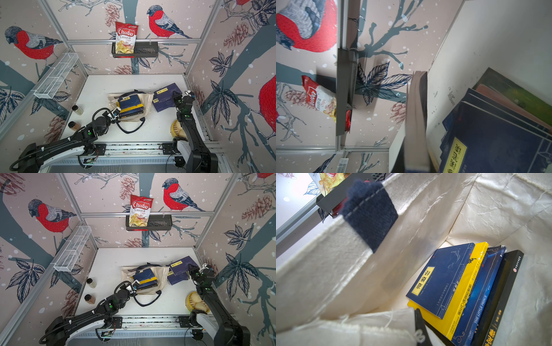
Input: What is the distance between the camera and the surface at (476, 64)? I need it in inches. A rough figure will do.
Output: Approx. 11 inches
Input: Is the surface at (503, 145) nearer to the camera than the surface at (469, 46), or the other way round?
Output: The surface at (503, 145)
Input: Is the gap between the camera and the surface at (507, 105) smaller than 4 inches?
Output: No
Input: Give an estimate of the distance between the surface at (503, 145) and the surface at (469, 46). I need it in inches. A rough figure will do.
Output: Approx. 10 inches
